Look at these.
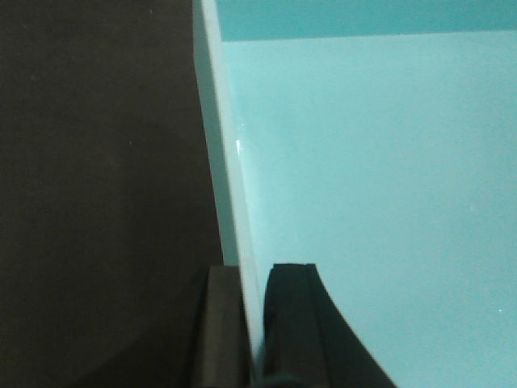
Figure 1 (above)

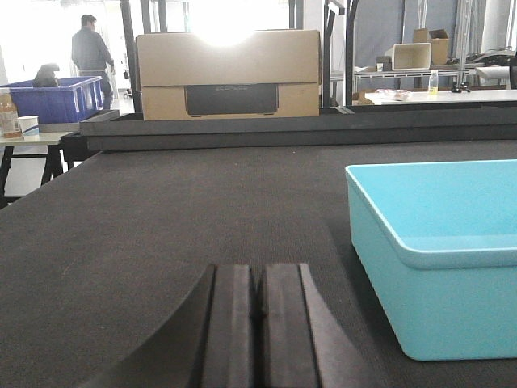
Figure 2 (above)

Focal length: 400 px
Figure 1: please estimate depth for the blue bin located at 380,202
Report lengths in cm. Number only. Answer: 22.2
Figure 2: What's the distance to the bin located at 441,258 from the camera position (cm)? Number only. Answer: 28.0
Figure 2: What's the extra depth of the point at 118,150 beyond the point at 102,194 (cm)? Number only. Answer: 32.9
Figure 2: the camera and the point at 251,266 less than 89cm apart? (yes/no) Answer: Yes.
